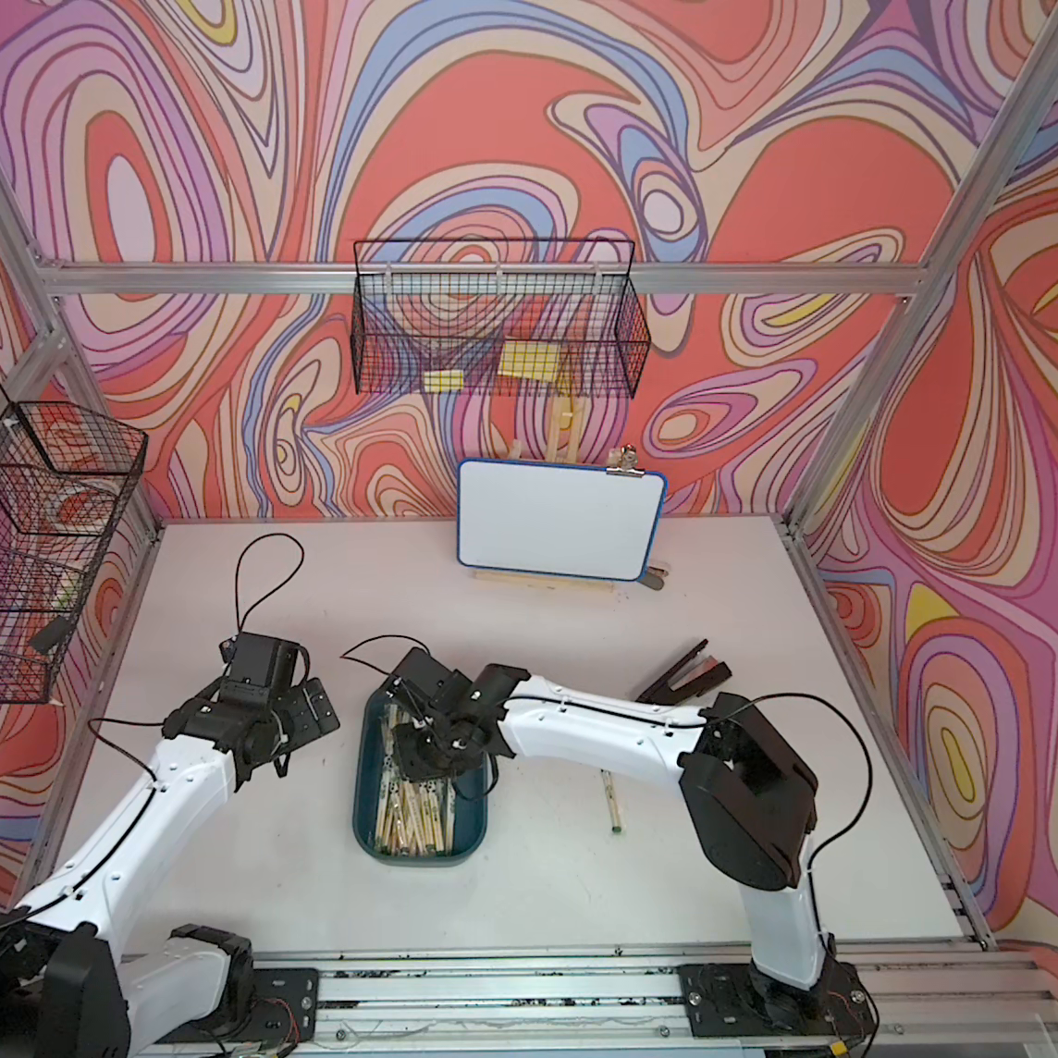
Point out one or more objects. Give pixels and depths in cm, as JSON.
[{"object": "small white whiteboard", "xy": [572, 519], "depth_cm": 99.9}, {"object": "wooden whiteboard stand", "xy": [563, 431], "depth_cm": 93.6}]
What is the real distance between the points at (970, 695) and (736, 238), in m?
0.661
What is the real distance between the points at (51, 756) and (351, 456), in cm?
65.0
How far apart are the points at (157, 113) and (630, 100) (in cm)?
54.8
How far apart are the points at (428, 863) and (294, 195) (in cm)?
85.0
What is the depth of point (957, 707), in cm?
87.7
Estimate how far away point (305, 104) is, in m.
0.785
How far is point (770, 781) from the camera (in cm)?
52.5
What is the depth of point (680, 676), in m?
1.002
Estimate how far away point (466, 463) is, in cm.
97.6
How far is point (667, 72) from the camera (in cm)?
76.9
